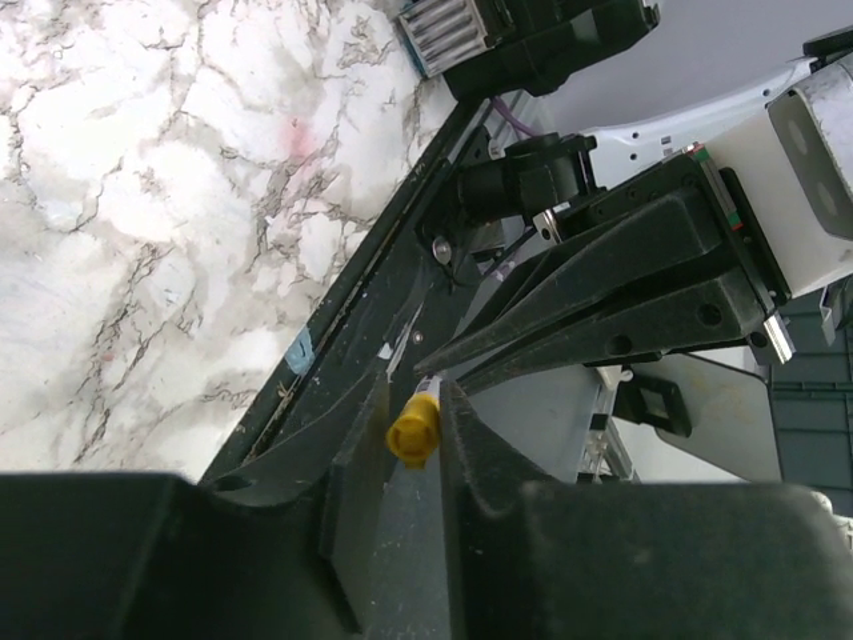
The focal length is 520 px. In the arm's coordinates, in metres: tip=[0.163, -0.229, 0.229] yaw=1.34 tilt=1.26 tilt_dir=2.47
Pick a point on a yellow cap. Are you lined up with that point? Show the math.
Yellow cap: at (413, 436)
Where the gripper would land if it went straight down: (99, 401)
Offset right in the image ≈ -0.014 m, after correcting for the viewing angle (in raw pixels, the point is right of the landing spot)
Offset up in the image ≈ -0.011 m
Image right, in the arm's axes = (cos(yaw), sin(yaw)) = (cos(1.34), sin(1.34)) = (0.229, 0.973)
Image up, in the arm's axes = (-sin(yaw), cos(yaw)) = (-0.973, 0.229)
Move = offset right × image right + offset up × image up = -0.014 × (0.229, 0.973) + (-0.011) × (-0.973, 0.229) = (0.007, -0.016) m
New position = tip + move = (0.163, -0.229) + (0.007, -0.016) = (0.170, -0.245) m
Length of the move = √(0.007² + (-0.016)²) = 0.017 m
Lined up (within 0.02 m)? 0.017 < 0.02, so yes
